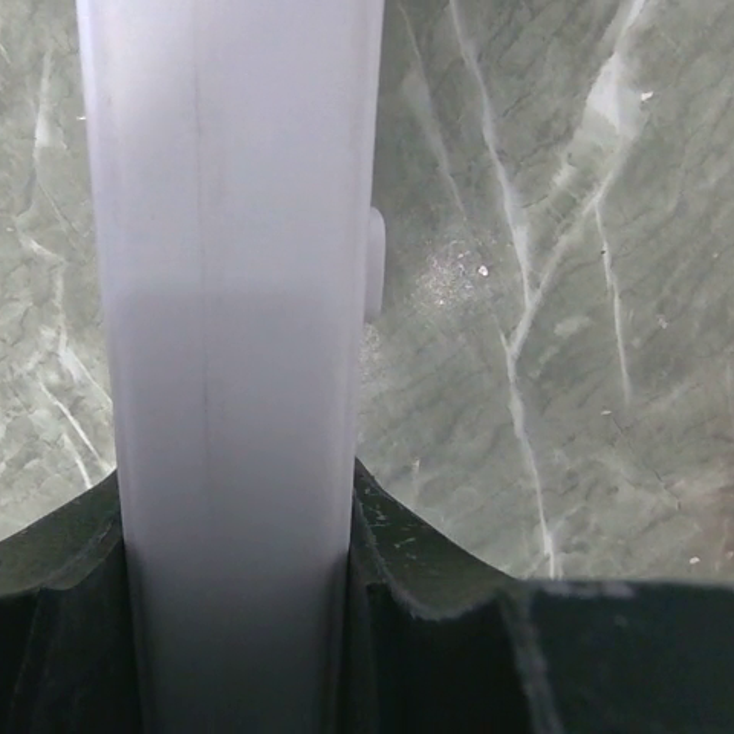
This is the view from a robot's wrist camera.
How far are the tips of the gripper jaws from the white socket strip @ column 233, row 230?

About 83 millimetres.

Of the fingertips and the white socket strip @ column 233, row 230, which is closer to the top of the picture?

The white socket strip @ column 233, row 230.

